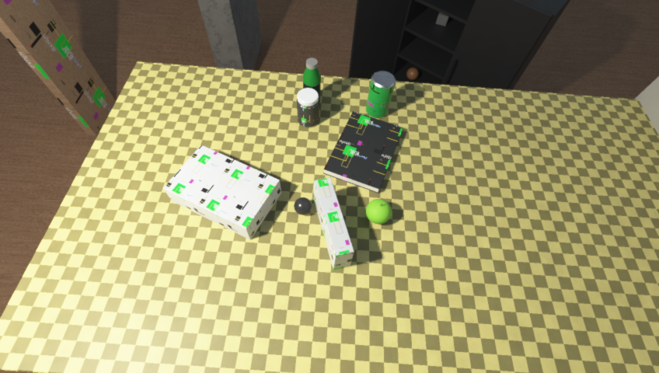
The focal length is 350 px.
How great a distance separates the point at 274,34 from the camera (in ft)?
7.926

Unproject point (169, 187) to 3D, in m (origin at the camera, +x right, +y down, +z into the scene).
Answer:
(-0.366, 0.003, 0.790)

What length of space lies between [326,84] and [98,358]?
0.884 metres

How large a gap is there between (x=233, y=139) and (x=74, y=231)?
424 millimetres

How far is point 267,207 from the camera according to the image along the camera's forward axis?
32.06 inches

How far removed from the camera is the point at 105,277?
0.738 metres

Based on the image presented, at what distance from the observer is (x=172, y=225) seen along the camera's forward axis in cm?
80.7

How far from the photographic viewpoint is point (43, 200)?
5.467 ft

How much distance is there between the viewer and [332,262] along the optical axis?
76.1cm

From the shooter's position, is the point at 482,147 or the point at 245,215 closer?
the point at 245,215

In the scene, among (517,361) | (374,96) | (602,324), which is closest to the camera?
(517,361)

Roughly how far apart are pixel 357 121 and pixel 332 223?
0.365 meters

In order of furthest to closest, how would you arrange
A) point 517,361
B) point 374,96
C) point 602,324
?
point 374,96
point 602,324
point 517,361

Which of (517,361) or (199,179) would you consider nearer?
(517,361)

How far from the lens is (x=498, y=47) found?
4.846 feet

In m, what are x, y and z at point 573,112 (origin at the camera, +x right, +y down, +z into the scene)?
(0.751, -0.228, 1.062)

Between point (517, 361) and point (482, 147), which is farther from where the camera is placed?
point (482, 147)

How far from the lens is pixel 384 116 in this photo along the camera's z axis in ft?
3.338

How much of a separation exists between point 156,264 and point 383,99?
2.273 ft

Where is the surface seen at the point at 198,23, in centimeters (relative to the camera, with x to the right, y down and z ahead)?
(-92.5, -115.0, 244.2)

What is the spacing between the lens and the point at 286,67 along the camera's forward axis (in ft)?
7.349

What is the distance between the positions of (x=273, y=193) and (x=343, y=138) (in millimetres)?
256

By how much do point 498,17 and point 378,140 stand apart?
35.75 inches
